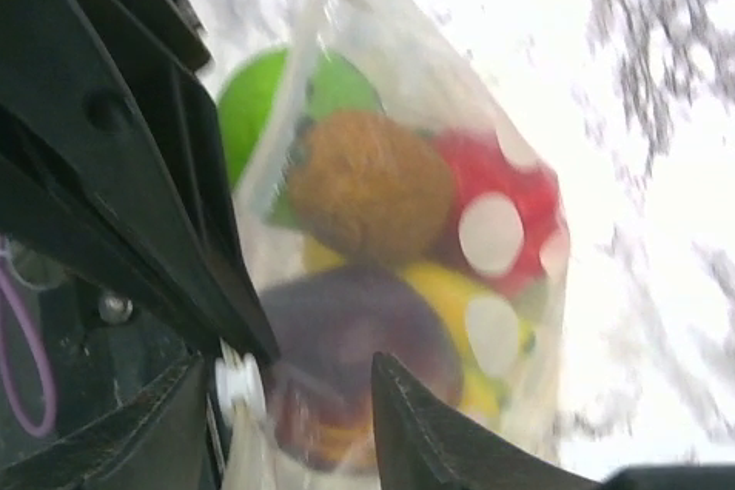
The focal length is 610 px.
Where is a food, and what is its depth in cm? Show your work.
Location: (372, 190)
Opposite edges: (297, 153), (442, 225)
Size in pixels = √((442 − 297)² + (225 − 153)²) = 162 px
Actual size ≈ 5.6 cm
Depth = focal length × actual size ÷ size in pixels = 610 × 5.6 ÷ 162 = 21.1 cm
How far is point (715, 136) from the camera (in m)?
0.334
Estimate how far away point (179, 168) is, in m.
0.147
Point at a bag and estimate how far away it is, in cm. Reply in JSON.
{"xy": [406, 234], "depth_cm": 20.4}
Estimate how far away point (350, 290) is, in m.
0.188
